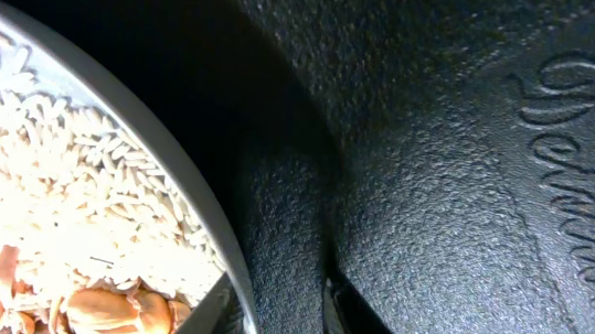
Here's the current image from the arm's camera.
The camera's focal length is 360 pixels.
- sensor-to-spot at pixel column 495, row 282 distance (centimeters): 9.1
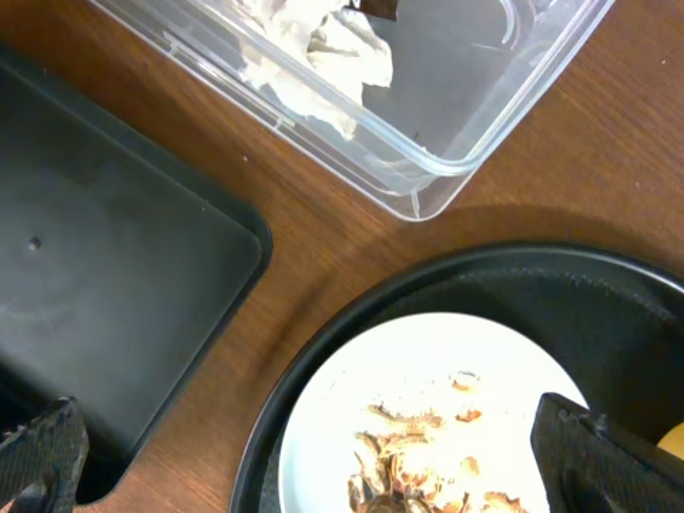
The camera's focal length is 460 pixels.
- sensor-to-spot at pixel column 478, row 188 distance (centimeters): 31.0
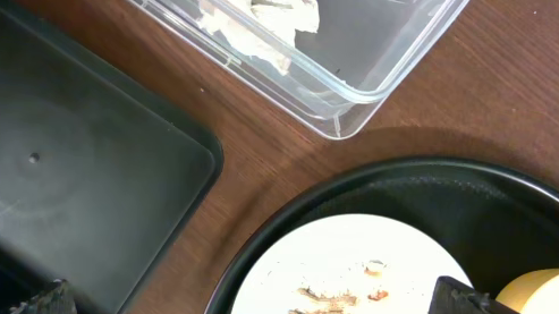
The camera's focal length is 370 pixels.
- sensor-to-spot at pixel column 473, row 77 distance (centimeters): 31.7
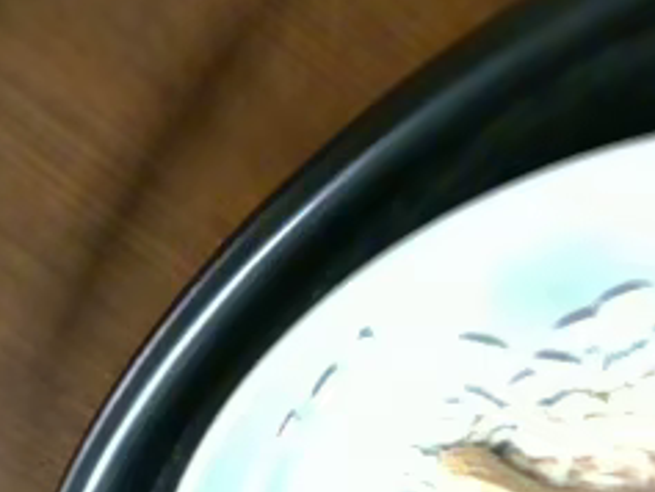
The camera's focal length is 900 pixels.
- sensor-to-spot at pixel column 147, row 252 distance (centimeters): 15.0
